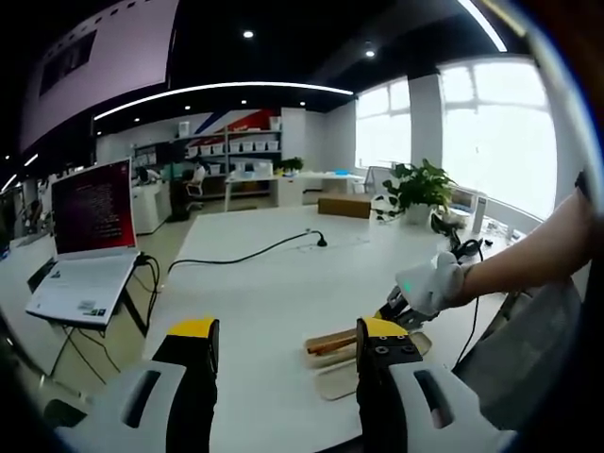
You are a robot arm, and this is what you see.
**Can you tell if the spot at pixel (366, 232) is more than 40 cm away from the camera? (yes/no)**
yes

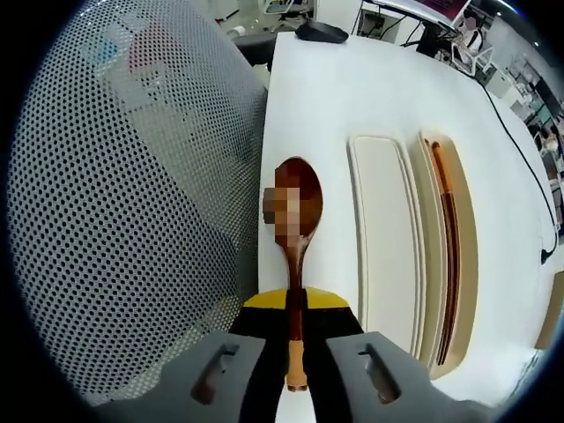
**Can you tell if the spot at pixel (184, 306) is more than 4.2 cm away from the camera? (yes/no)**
yes

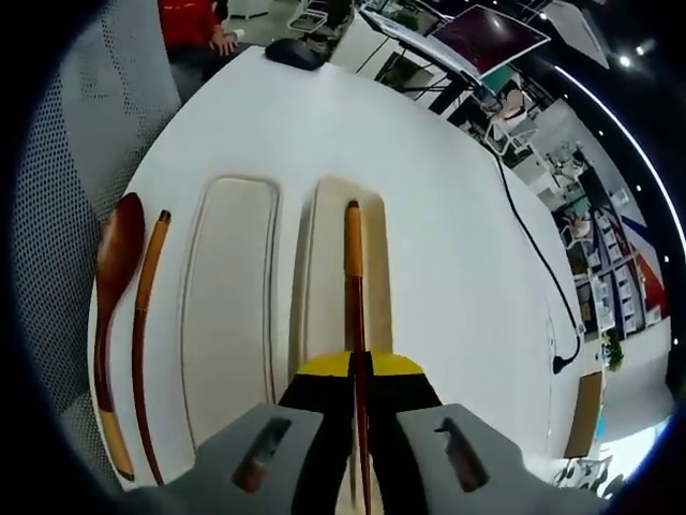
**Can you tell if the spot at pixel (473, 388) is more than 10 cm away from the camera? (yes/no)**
yes

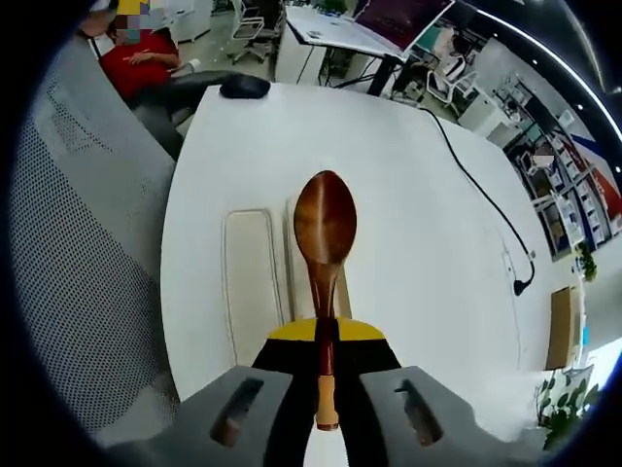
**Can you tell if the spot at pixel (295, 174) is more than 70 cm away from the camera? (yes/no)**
no

